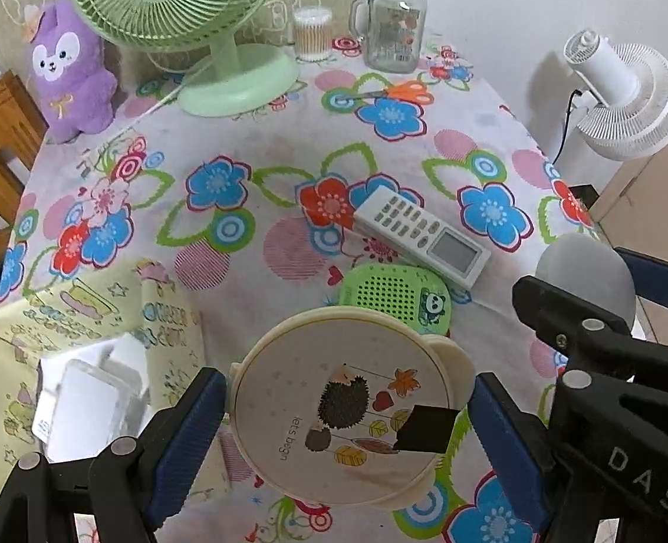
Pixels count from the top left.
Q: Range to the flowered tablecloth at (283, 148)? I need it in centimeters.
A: about 38.4 cm
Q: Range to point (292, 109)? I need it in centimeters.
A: about 41.7 cm
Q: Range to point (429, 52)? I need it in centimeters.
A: about 49.0 cm
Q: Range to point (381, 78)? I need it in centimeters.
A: about 45.0 cm
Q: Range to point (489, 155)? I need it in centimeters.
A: about 37.8 cm
